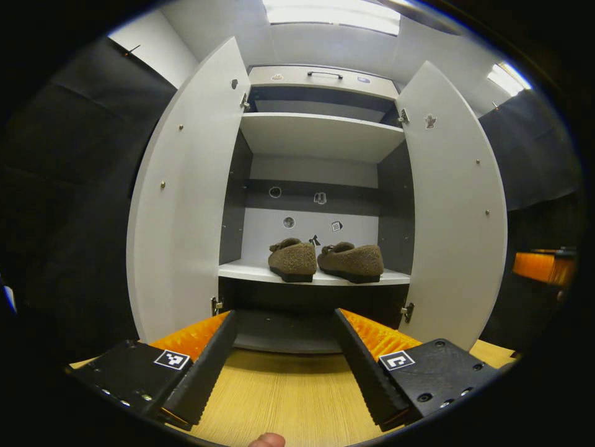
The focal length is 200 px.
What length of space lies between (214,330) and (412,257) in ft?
1.598

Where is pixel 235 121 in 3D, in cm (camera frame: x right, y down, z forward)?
(-15.2, -28.8, 41.4)

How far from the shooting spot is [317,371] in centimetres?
43.9

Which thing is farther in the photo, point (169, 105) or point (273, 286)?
point (273, 286)

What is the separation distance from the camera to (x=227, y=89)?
31.3 cm

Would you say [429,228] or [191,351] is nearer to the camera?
[191,351]

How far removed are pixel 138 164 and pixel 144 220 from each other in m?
0.071

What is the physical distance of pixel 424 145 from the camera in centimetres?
37.4

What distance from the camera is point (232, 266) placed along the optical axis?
487 millimetres

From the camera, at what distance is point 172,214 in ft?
0.752

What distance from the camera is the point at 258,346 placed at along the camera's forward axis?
421 millimetres

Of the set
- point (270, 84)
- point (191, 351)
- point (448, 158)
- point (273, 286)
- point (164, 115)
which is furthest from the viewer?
point (273, 286)

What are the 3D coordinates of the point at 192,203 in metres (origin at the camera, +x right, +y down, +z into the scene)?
(-0.169, -0.036, 0.286)

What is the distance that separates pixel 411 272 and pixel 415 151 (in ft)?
1.163

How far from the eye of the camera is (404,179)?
0.504 meters

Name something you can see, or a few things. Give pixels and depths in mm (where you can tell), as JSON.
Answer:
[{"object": "counter", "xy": [287, 404]}, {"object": "shoe cabinet", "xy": [323, 77], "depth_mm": 472}]

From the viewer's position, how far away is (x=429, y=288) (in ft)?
1.130

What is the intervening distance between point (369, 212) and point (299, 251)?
1.455 ft
